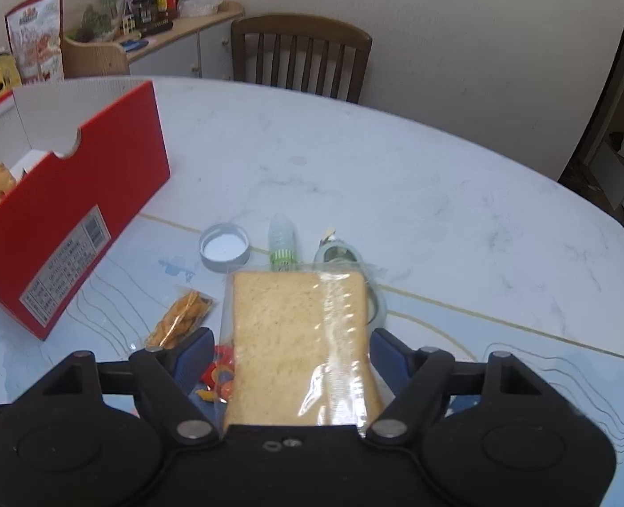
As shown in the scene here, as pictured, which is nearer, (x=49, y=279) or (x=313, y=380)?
(x=313, y=380)

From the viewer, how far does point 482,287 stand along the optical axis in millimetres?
261

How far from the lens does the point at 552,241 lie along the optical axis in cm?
31.4

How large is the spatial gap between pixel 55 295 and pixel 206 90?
15.39 inches

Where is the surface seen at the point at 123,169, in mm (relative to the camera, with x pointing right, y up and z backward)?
(-155, 71, -237)

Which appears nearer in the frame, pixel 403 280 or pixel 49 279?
pixel 49 279

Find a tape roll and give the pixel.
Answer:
(340, 255)

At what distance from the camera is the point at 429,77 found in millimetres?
936

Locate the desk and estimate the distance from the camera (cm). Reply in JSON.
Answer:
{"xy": [411, 184], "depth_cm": 34.0}

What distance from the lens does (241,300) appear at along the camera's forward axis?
0.464 ft

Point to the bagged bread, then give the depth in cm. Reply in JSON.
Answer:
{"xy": [296, 344], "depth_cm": 13.4}

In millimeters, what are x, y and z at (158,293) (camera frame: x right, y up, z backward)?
(-114, -29, -226)

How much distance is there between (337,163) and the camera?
0.349m

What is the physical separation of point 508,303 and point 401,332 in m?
0.113

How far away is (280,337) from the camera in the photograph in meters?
0.135

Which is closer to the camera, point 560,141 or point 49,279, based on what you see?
point 49,279

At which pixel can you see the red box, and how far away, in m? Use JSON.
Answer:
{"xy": [78, 238], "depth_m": 0.206}

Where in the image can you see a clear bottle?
(283, 242)

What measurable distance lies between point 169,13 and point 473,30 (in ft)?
3.144

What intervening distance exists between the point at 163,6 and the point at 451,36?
0.908 m

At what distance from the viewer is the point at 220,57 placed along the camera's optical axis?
87.4 cm

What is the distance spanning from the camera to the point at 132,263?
241 millimetres
